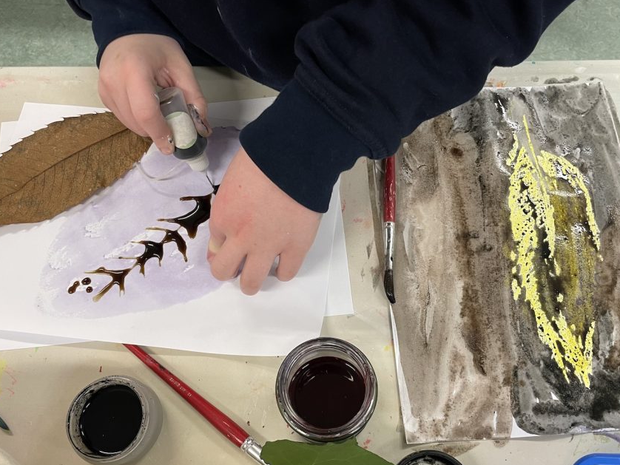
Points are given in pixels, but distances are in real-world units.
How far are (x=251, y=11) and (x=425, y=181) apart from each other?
0.26 meters

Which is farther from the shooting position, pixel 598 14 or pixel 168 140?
pixel 598 14

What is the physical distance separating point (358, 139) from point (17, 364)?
423mm

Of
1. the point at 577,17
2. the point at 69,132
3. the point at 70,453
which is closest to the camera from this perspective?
the point at 70,453

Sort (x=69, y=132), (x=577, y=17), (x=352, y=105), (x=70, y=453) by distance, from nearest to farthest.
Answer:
(x=352, y=105)
(x=70, y=453)
(x=69, y=132)
(x=577, y=17)

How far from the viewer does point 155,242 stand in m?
0.57

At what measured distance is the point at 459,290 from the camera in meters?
0.53

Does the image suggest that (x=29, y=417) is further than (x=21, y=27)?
No

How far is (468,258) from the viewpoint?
54 cm

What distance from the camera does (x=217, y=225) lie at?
494 mm

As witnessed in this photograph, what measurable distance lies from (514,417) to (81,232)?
507 millimetres

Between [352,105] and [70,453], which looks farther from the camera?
[70,453]

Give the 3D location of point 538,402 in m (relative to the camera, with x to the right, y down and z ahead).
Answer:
(0.23, 0.17, 0.48)

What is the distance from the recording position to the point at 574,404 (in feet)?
1.58

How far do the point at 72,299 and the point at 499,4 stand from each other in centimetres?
50

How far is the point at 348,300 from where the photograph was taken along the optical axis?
1.77ft

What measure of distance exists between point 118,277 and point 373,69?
35cm

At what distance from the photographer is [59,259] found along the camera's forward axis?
0.57m

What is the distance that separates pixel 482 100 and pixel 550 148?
0.10 metres

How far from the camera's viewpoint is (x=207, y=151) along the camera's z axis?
623mm

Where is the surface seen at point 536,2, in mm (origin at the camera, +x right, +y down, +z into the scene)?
(175, -178, 387)

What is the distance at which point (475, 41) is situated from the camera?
0.40 metres

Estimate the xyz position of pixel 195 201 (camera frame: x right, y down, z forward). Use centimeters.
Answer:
(-13, -4, 59)
